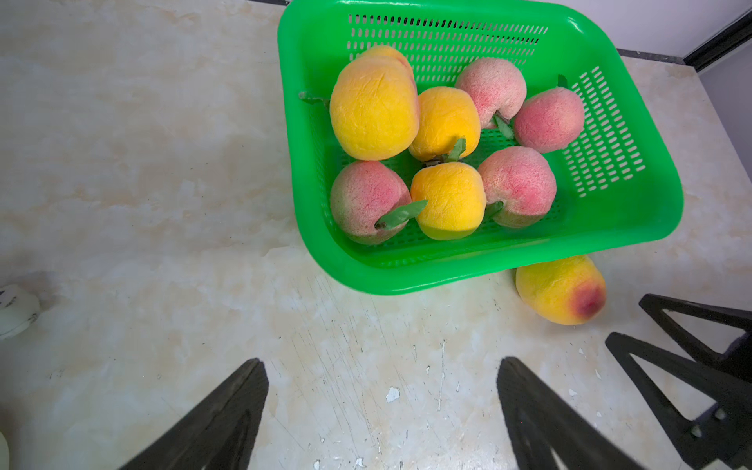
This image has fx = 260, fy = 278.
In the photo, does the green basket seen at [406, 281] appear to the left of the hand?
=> nope
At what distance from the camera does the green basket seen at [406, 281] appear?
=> ~17.8 cm
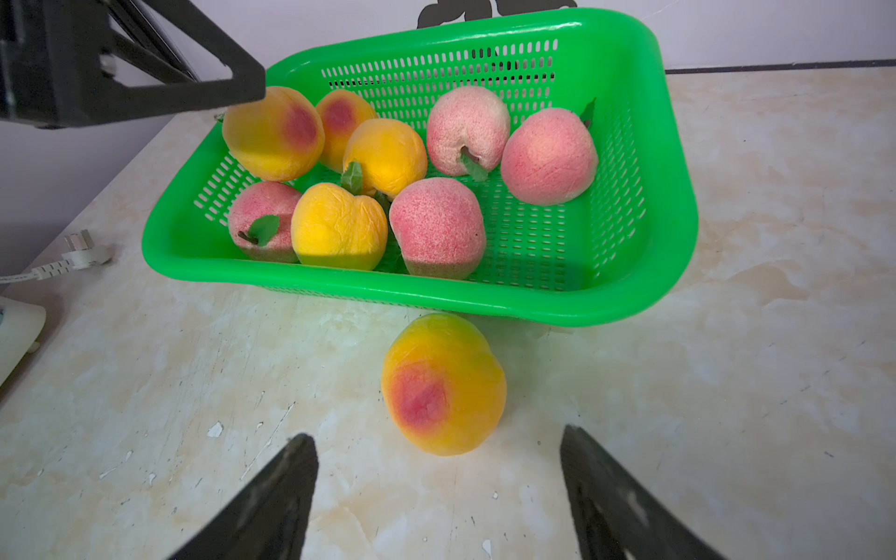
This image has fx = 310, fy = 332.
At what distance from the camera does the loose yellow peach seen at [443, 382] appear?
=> ~16.9 cm
